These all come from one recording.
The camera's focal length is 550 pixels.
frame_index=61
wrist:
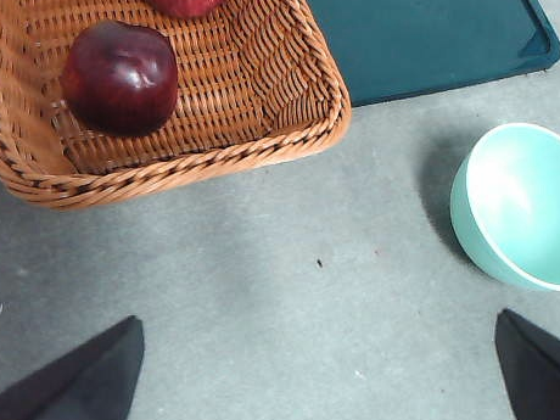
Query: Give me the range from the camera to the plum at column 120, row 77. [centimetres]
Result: 29.4
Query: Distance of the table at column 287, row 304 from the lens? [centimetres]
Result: 34.6
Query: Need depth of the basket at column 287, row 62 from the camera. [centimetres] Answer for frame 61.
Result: 36.0
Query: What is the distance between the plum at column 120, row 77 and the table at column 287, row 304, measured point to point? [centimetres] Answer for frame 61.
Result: 16.4
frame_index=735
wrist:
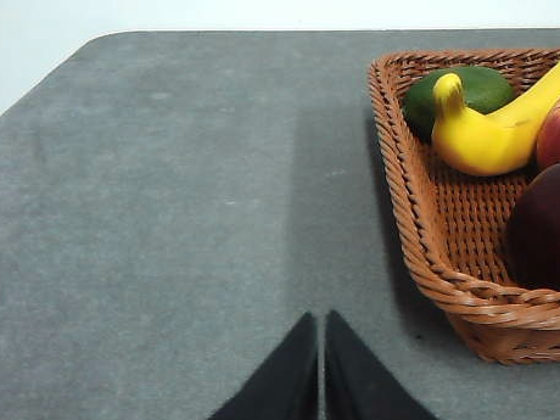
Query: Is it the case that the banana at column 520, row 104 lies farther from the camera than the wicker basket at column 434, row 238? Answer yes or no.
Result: yes
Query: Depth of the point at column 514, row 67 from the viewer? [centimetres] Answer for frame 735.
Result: 42.3
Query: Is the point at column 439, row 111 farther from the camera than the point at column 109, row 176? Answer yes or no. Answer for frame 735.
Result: no
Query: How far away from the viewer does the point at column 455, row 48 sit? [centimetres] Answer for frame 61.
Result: 46.4
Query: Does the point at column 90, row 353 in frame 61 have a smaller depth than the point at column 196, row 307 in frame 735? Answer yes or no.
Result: yes
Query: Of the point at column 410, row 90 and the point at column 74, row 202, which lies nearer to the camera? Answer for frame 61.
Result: point at column 74, row 202
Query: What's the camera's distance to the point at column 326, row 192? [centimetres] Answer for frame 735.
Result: 38.4
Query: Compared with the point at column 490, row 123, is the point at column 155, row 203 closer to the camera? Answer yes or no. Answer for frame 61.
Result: yes
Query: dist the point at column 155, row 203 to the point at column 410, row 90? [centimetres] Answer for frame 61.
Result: 21.6
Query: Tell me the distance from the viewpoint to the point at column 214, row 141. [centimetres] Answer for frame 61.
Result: 36.2
